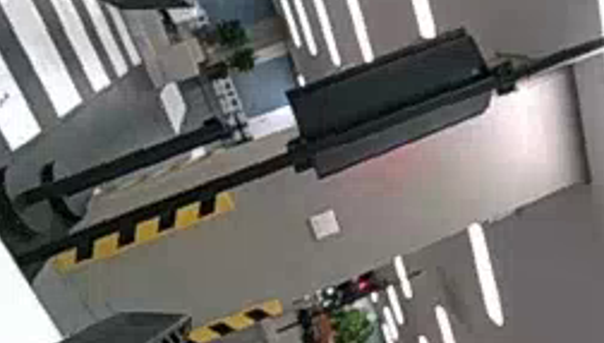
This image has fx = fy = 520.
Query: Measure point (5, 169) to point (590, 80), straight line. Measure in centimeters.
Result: My estimate is 271.7 cm.
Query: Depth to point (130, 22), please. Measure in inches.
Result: The depth is 258.3 in.
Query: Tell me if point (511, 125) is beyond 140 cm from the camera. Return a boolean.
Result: True
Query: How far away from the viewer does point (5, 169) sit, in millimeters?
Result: Maybe 2322 mm.
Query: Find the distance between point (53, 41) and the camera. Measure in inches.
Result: 140.4 in, roughly.
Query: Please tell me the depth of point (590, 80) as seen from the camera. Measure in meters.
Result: 2.465 m.
